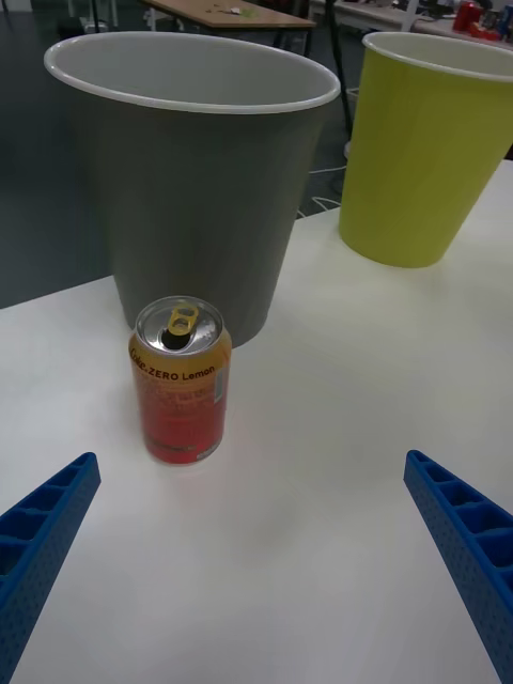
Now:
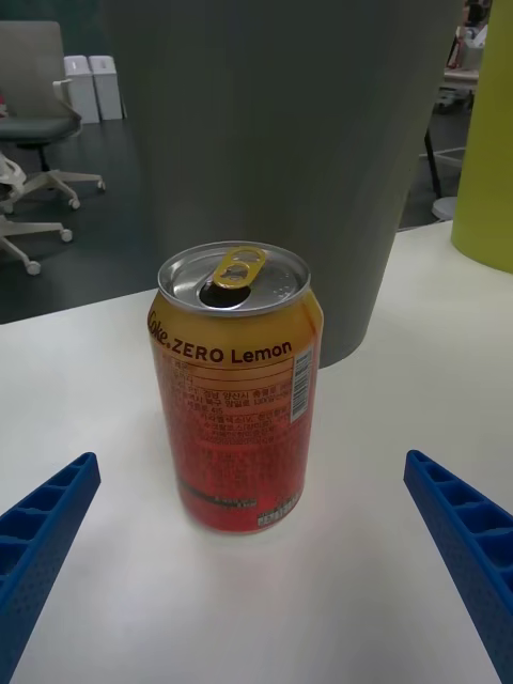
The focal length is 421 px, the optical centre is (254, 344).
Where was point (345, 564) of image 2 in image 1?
[248, 477]
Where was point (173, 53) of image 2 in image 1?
[130, 165]
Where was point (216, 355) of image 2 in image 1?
[174, 376]
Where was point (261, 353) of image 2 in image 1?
[198, 373]
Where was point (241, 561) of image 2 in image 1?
[187, 481]
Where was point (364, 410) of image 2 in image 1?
[263, 379]
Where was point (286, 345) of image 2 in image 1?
[211, 368]
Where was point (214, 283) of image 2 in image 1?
[169, 331]
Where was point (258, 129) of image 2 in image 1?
[188, 213]
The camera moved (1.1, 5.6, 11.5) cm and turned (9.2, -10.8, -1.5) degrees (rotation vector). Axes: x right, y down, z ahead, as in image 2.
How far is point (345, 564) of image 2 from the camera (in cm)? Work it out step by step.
Same point in image 1: (248, 477)
Lens distortion: small
Corrected for the turn = (248, 477) rotated by (-9.2, 10.8, 1.5) degrees = (326, 560)
Parallax in x = 326 - 345 = -19 px
Pixels from centre = 326 - 254 = 72 px
Depth = (focal length × move right - pixels from centre × move ahead) / parallax = (421 × 1.1 - 72 × 11.5) / (-19) = (463.1 - 828) / (-19) = -364.9 / (-19) = 19.2 cm
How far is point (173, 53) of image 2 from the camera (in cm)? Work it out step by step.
Same point in image 1: (130, 165)
Lens distortion: small
Corrected for the turn = (130, 165) rotated by (-9.2, 10.8, 1.5) degrees = (220, 243)
Parallax in y = 243 - 53 = 190 px
Pixels from centre = 243 - 344 = -101 px
Depth = (focal length × move down - pixels from centre × move ahead) / parallax = (421 × 5.6 - (-101) × 11.5) / 190 = (2357.6 - (-1161.5)) / 190 = 3519.1 / 190 = 18.5 cm
